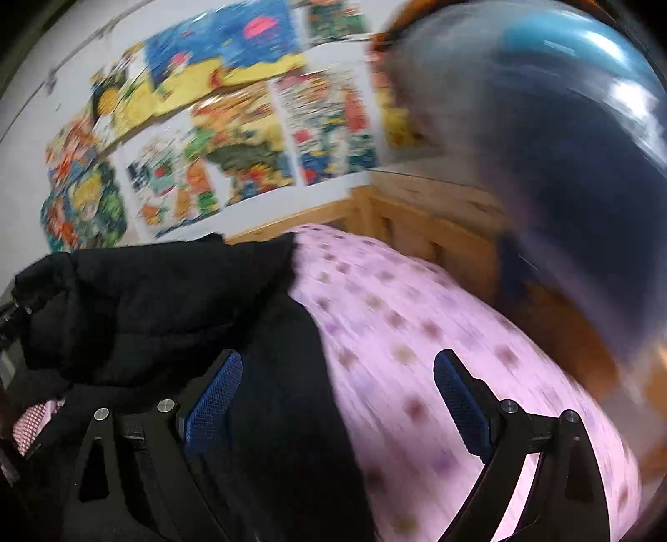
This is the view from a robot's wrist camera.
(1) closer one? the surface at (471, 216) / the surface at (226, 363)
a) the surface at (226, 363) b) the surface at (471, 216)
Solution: a
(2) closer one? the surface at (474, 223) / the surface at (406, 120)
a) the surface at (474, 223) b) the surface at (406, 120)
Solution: a
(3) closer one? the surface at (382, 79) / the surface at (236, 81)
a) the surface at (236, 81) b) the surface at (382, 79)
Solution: a
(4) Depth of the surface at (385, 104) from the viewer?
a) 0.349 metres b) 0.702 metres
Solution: b
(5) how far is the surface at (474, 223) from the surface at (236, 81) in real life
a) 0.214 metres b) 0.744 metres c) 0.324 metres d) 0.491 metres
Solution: b
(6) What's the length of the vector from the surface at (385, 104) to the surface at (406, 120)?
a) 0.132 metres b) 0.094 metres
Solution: b
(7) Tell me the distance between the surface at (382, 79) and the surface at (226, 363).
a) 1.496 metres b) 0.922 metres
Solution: b
